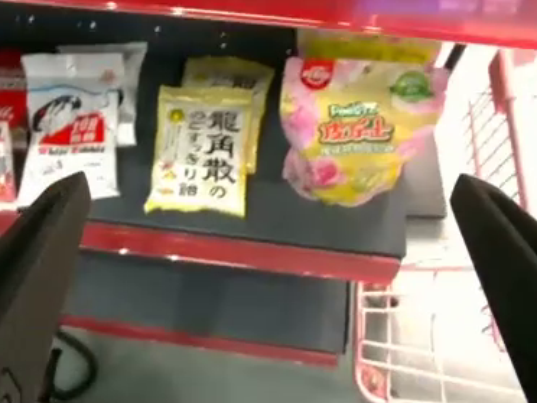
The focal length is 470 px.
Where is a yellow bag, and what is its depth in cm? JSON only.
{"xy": [204, 140], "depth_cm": 66.6}
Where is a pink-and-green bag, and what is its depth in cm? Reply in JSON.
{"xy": [371, 127], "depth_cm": 53.9}
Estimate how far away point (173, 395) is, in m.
0.989
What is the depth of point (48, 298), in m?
0.097
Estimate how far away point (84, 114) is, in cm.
65.6
